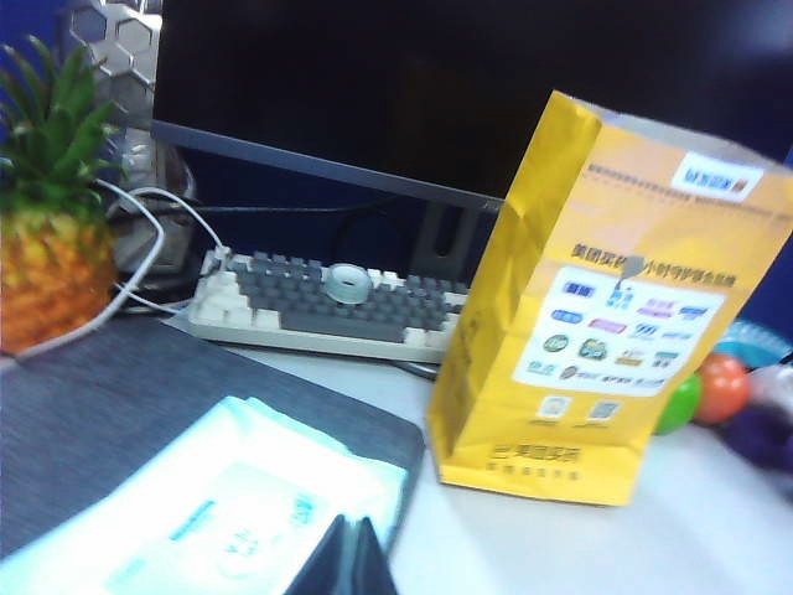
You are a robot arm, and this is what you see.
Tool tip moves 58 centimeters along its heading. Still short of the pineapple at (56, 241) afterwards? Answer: nope
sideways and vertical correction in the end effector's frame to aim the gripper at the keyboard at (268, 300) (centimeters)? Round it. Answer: left by 12; down by 17
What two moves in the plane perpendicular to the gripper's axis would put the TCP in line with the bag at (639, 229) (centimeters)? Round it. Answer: right by 14; down by 4
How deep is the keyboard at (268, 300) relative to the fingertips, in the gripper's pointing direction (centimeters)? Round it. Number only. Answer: 39
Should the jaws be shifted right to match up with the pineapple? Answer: nope
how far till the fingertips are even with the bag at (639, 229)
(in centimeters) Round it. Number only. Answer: 23
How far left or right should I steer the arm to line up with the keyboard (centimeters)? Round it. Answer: left by 12
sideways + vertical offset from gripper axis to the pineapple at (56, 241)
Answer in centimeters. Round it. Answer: left by 23; down by 7
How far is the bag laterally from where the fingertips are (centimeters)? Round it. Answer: right by 14
